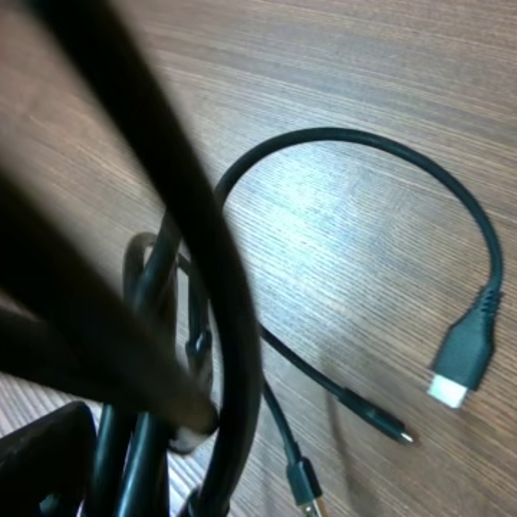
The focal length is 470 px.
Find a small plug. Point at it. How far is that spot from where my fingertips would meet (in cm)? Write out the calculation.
Where the fingertips would meet: at (323, 428), depth ≈ 9.5 cm
Small plug: at (378, 417), depth ≈ 26.4 cm
Forward = object depth − fingertip depth = 26.4 − 9.5 = 16.9 cm
Right of the fingertips ≈ 3.1 cm
Down from the fingertips ≈ 5.6 cm
Straight-line distance = √(forward² + right² + down²) = √(16.9² + 3.1² + 5.6²) = 18.1 cm
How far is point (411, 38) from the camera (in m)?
0.334
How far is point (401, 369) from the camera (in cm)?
26.9
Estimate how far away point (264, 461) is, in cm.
28.1
